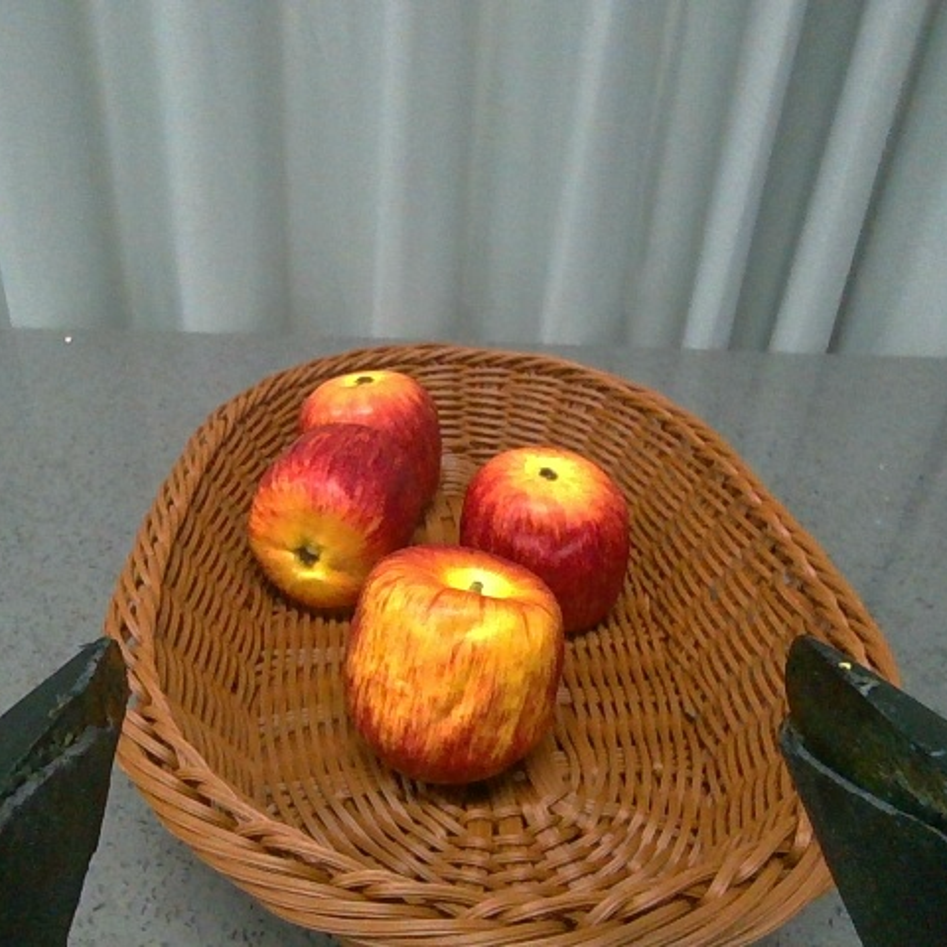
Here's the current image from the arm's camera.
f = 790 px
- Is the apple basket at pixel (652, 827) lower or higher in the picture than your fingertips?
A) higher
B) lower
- B) lower
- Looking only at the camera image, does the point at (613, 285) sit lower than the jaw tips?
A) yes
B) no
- B) no
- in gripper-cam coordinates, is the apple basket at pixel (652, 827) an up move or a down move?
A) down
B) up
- A) down
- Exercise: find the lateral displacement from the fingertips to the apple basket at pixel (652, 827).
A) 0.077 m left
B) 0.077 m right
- B) 0.077 m right
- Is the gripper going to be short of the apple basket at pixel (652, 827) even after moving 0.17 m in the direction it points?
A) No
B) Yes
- A) No
